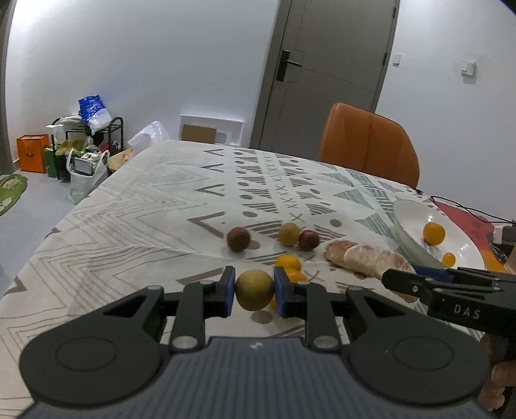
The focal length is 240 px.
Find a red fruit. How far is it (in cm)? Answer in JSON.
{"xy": [309, 239], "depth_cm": 27.0}
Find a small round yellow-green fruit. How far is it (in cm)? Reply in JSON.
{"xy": [255, 285], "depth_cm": 12.6}
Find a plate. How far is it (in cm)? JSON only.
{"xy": [412, 216], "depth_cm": 37.6}
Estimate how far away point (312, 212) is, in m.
0.334
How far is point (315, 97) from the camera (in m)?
1.545
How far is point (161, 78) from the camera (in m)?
1.413
